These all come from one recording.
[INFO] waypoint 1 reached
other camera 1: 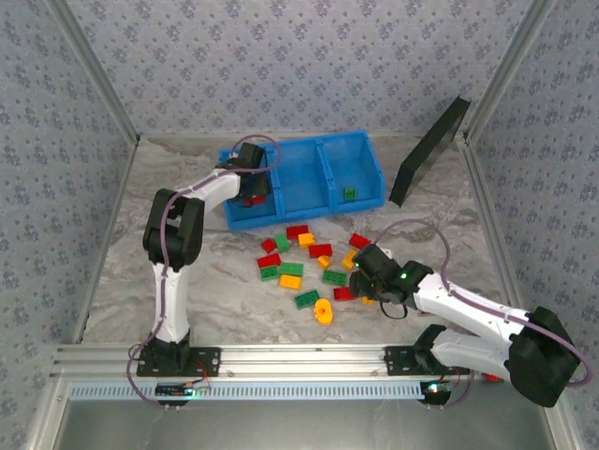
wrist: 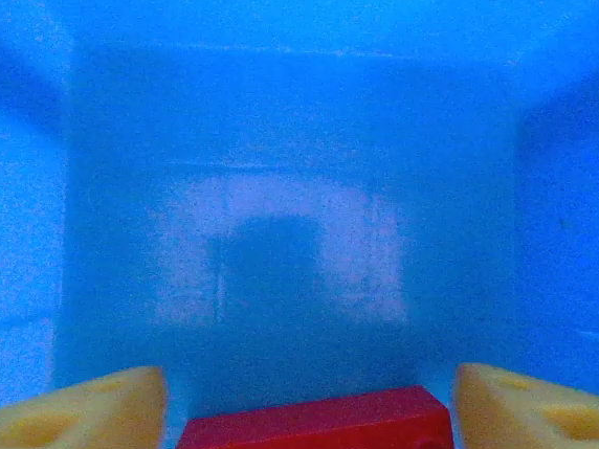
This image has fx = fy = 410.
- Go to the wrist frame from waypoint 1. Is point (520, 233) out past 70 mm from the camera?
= Yes.
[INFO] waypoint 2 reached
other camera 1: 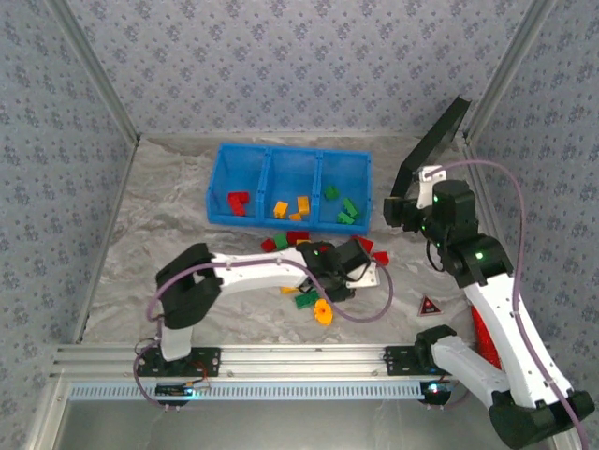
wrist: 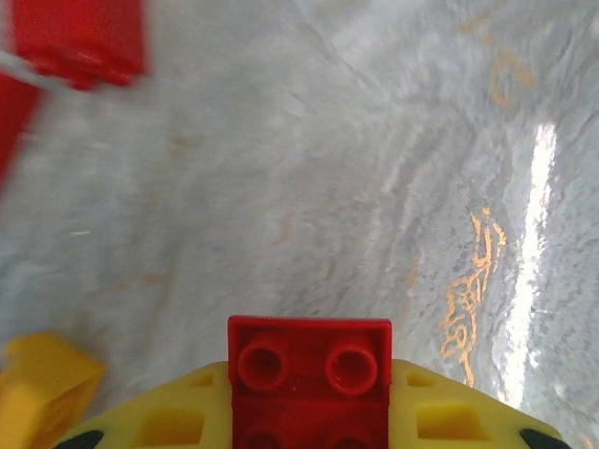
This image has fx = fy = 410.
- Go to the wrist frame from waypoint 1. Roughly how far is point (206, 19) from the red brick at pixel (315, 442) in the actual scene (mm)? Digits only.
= 104
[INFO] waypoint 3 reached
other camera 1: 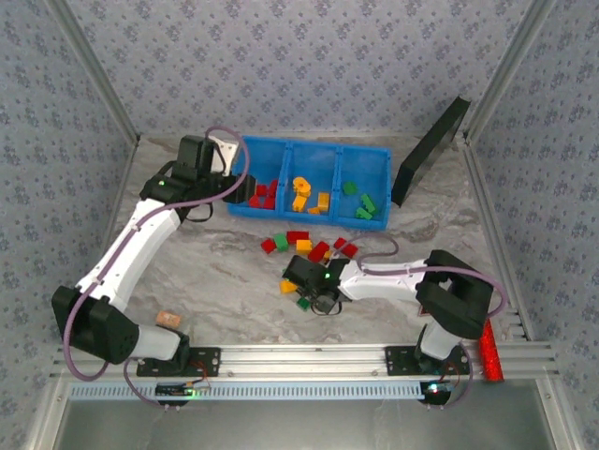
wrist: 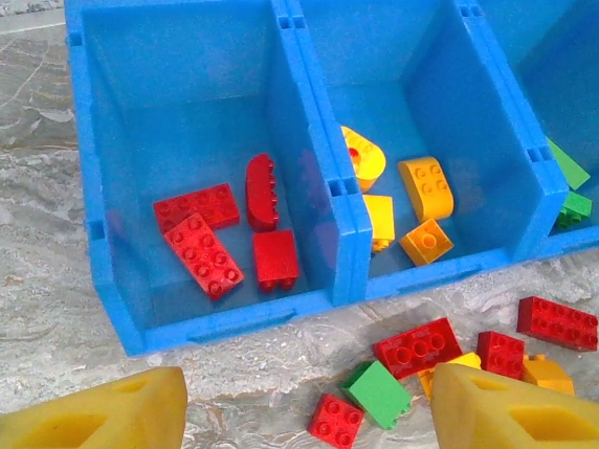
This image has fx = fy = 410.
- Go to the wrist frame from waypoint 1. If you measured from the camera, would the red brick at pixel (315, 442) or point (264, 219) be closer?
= red brick at pixel (315, 442)
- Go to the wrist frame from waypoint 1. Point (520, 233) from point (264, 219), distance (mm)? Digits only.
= 73
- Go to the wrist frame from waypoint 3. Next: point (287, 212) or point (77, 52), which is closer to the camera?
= point (77, 52)
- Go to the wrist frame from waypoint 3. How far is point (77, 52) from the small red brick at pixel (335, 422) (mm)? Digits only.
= 311
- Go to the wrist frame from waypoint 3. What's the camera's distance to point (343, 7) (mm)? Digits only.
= 333
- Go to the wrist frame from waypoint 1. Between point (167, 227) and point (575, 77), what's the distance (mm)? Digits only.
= 112
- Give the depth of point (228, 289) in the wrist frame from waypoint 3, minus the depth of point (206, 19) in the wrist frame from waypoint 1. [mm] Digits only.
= 212
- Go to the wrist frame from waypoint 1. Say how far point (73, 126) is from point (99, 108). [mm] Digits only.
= 8
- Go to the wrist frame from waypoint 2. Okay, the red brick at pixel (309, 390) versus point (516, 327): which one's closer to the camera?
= red brick at pixel (309, 390)
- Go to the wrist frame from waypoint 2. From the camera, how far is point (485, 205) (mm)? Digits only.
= 135
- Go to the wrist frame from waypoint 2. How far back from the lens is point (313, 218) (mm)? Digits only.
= 144
